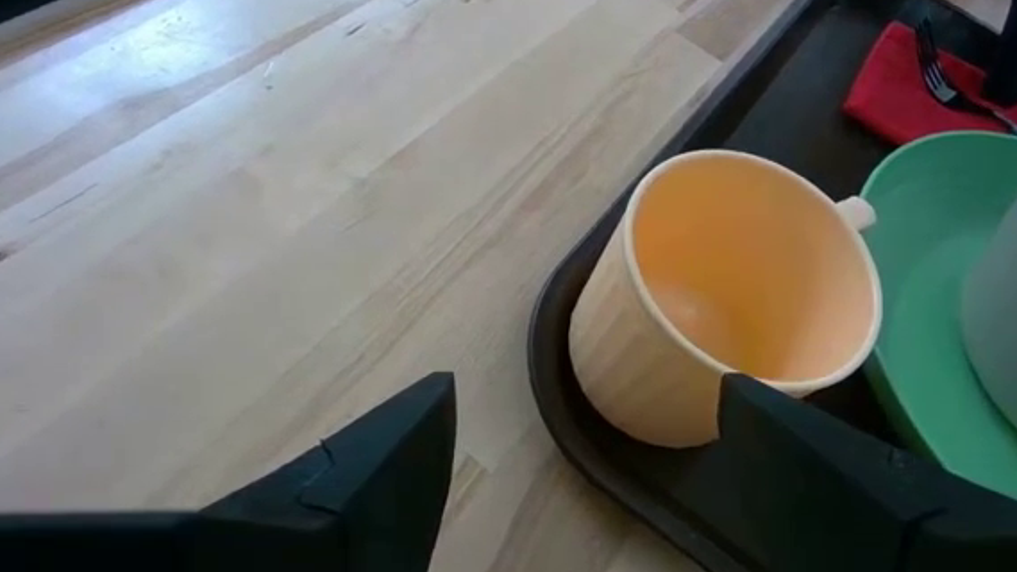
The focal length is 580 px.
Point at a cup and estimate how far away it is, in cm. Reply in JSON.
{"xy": [731, 288], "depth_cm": 23.3}
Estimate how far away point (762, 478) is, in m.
0.090
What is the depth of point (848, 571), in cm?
7.1
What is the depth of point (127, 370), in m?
0.216
